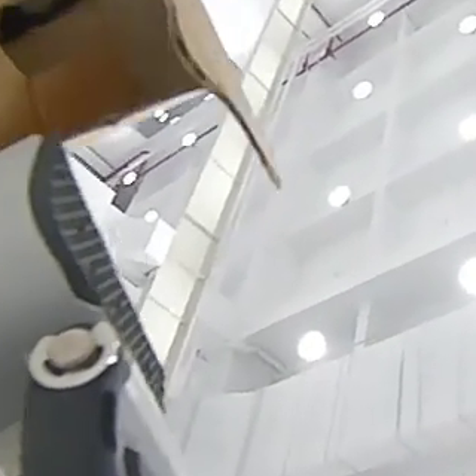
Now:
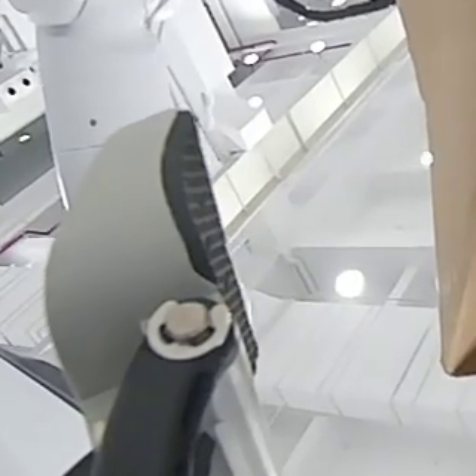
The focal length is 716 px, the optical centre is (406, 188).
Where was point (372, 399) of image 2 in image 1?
[377, 443]
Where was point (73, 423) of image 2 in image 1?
out of view
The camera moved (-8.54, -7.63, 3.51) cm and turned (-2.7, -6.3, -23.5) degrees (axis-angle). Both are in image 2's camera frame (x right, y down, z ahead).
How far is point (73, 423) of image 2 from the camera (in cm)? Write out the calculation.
Same point in image 1: out of view, so can't triangulate
Depth by eye ≈ 39.8 cm
